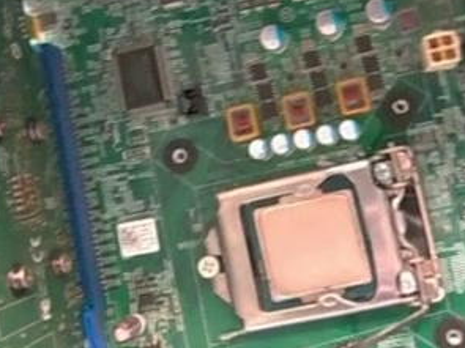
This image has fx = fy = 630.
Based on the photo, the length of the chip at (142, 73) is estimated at 0.8in.
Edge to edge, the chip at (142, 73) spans 0.6in.
